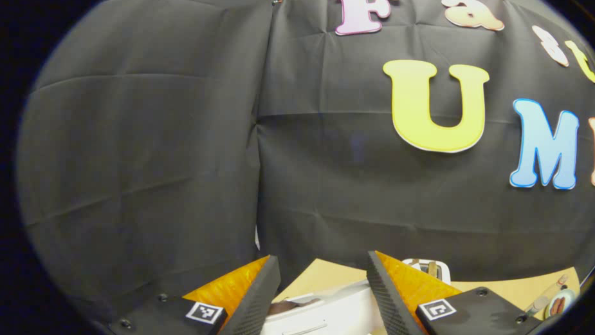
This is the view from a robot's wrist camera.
What is the true 3D distance from the surface at (x=478, y=201) to the surface at (x=331, y=99)? (Unit: inches) Roughly is fine.
Answer: 23
What distance is the surface at (x=331, y=105) from the camera at? (Unit: inches) Roughly is fine.
Answer: 25
Depth reading at the surface at (x=478, y=201)? (Unit: inches) Roughly is fine.
Answer: 15
How far into the scene is the surface at (x=309, y=72), counting from the camera? (Unit: inches) Roughly is fine.
Answer: 27
Estimate the real-world distance between the surface at (x=223, y=239) and the surface at (x=190, y=207). (Unit: inches) Roughly is fine.
Answer: 8
